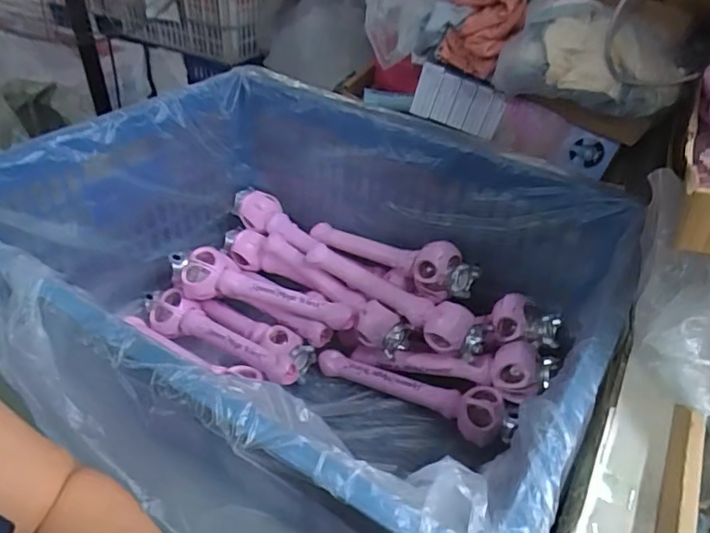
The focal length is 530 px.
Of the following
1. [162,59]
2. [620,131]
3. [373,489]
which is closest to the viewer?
[373,489]

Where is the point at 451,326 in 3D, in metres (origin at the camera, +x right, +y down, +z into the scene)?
(0.157, 0.097, 0.862)

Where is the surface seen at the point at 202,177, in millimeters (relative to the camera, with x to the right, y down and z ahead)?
(-303, -175, 1064)

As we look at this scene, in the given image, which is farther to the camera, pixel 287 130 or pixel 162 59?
pixel 162 59

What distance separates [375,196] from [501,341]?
346 millimetres

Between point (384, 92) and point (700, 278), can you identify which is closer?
point (700, 278)

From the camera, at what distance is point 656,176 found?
1.846 feet

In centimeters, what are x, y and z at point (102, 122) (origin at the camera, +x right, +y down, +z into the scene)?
(-39.6, -22.5, 84.6)

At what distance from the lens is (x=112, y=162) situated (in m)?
0.863

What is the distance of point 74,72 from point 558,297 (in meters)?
1.805

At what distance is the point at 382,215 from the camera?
100.9 centimetres

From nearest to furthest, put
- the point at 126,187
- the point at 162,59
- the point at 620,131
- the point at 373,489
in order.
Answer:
the point at 373,489 < the point at 620,131 < the point at 126,187 < the point at 162,59

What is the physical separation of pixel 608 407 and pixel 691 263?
15.5cm

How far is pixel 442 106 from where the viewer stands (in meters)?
0.929

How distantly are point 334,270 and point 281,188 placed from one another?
232 millimetres

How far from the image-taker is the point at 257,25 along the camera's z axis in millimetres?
1704

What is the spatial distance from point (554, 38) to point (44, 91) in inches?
49.48

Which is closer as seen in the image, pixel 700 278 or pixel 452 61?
pixel 700 278

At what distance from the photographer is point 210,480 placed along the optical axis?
0.520 metres

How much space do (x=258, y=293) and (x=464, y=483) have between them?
62.0 centimetres

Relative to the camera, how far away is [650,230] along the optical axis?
21.97 inches

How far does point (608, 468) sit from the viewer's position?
453mm

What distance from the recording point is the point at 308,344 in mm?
955
